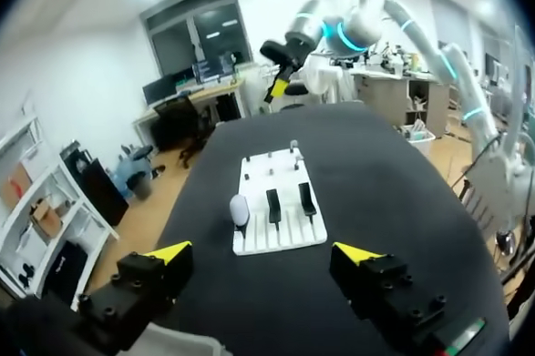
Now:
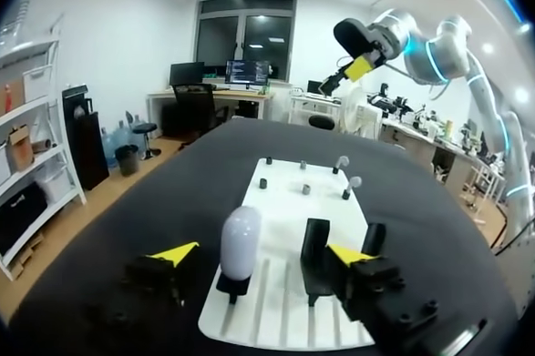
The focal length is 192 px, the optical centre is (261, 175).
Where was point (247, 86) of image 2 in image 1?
[218, 80]
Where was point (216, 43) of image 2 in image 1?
[174, 48]
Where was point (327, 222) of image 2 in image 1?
[275, 190]
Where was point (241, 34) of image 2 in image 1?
[194, 35]
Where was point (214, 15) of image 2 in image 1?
[163, 27]
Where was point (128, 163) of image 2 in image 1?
[141, 188]
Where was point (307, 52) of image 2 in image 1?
[261, 29]
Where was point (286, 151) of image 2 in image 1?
[260, 144]
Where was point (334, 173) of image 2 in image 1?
[291, 152]
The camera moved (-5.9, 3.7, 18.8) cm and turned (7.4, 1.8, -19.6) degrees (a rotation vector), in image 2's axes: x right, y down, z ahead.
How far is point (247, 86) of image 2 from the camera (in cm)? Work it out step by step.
Same point in image 1: (218, 80)
Lens distortion: too large to triangulate
Estimated depth ≈ 231.8 cm
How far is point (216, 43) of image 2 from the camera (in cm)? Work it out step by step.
Same point in image 1: (174, 48)
Lens distortion: too large to triangulate
Estimated depth ≈ 252.2 cm
